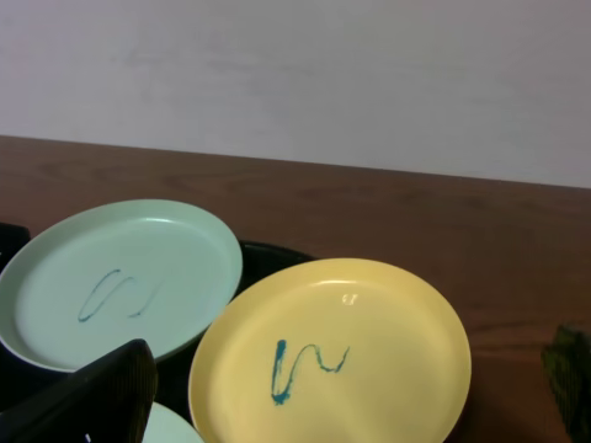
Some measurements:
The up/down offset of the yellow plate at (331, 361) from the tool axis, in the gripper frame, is 5 in down.
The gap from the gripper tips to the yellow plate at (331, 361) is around 8 in.
